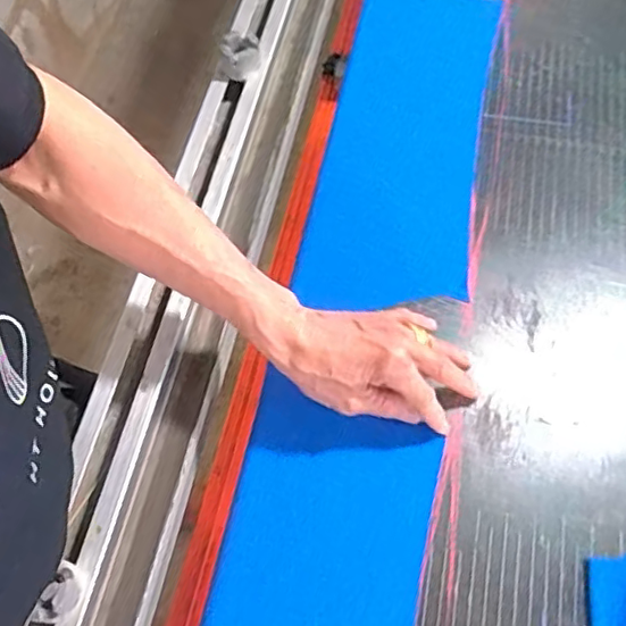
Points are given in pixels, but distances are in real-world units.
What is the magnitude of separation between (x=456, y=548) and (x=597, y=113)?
16.87 inches

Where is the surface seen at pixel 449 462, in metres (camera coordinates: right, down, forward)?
(0.101, 0.113, 0.484)

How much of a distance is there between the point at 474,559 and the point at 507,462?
0.246 feet

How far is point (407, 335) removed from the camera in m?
0.469

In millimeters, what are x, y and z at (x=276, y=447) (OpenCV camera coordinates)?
(-28, 102, 486)

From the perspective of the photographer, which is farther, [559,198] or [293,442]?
[559,198]

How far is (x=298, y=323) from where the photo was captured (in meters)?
0.451

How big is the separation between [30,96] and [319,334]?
23.2 cm

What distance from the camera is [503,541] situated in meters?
0.458

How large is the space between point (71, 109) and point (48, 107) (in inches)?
0.54

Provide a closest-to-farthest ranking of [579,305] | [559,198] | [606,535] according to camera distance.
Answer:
[606,535] → [579,305] → [559,198]

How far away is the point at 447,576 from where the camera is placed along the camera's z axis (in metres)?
0.449

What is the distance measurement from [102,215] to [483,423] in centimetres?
31.5

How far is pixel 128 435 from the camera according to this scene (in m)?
0.474

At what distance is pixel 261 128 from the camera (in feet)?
2.029

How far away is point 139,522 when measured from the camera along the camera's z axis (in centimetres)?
47.2

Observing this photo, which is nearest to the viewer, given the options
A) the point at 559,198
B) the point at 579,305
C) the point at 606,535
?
the point at 606,535

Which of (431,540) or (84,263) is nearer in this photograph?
(431,540)

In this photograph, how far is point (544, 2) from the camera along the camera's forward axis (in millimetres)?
734

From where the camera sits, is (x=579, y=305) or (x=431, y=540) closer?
(x=431, y=540)

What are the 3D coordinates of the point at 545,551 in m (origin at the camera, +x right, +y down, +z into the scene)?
(0.162, 0.167, 0.453)

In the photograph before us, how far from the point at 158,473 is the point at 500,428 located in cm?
26.3

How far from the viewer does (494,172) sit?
0.601 metres
